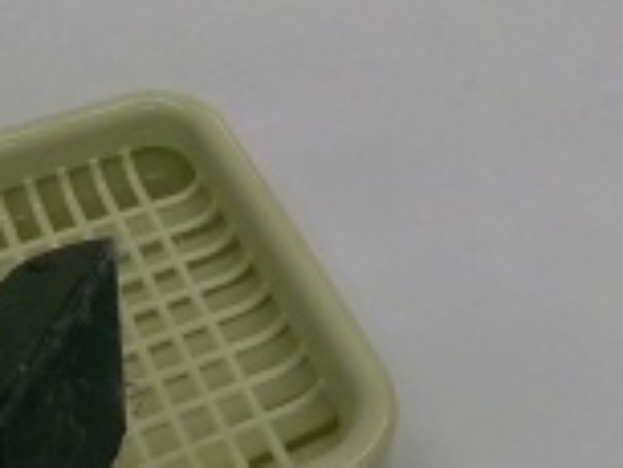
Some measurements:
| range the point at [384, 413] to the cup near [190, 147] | not in this picture |
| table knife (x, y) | table knife not found |
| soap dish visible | true |
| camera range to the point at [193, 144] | 23.3 cm |
